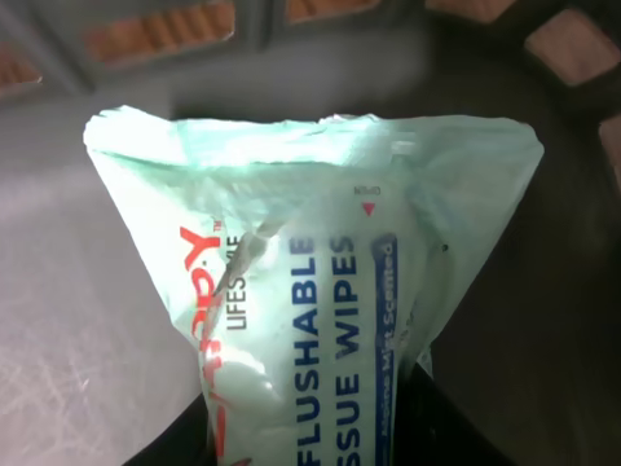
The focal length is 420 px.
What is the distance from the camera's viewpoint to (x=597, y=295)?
0.105 m

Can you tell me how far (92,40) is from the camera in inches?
2.89

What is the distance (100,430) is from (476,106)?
0.384 feet

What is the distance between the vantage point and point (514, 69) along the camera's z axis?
4.00 inches

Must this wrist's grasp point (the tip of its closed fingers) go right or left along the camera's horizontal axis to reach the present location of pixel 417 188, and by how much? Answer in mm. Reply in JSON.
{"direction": "right", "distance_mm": 20}

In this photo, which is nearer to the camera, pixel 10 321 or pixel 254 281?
pixel 254 281

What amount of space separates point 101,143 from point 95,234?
0.068 feet

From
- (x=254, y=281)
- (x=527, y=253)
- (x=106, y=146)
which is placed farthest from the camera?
(x=527, y=253)

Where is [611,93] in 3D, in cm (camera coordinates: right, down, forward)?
(6.6, -3.1, 9.1)

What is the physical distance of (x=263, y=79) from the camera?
95 millimetres

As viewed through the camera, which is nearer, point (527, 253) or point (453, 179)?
point (453, 179)

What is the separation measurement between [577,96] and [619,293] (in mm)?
50

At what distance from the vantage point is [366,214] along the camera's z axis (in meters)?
0.066

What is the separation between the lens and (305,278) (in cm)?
6.4

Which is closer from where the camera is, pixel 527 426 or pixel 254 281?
pixel 254 281

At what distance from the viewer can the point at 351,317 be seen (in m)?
0.065

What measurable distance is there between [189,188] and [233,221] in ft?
0.037

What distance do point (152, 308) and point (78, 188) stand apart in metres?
0.031

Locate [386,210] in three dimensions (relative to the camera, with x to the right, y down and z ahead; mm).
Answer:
(12, -4, 67)

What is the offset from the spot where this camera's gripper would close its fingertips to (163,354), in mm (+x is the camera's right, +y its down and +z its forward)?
(-34, -6, 1)

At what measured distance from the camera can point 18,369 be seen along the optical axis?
0.091 metres

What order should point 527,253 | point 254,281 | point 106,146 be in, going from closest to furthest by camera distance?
point 254,281 → point 106,146 → point 527,253

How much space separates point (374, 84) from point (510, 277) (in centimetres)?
5.9

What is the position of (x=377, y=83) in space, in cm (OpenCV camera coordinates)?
(1.6, -3.6, 10.0)

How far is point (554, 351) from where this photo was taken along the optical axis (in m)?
0.106

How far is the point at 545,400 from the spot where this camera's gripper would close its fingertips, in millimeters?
62

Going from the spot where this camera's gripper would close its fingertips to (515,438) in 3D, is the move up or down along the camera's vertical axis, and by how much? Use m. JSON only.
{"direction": "down", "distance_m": 0.018}
